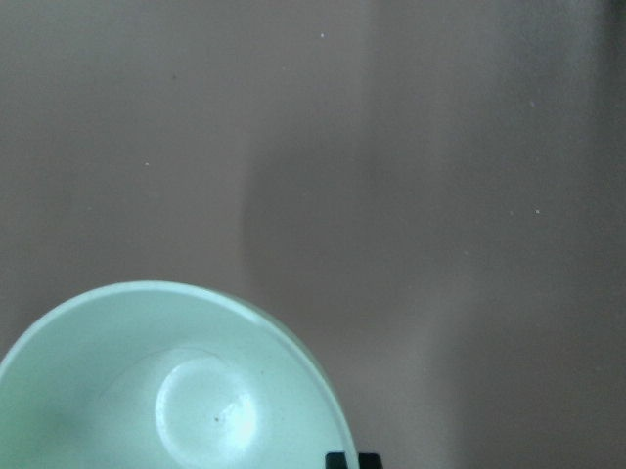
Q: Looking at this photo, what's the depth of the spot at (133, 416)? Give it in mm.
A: approximately 199 millimeters
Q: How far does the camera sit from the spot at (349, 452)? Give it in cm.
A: approximately 15.4 centimeters
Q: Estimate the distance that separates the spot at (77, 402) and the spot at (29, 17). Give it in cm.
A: approximately 40.0 centimeters
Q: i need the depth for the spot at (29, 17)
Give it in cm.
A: approximately 42.5 centimeters
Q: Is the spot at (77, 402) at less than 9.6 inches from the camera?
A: yes
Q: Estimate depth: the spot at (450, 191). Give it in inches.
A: approximately 10.1 inches
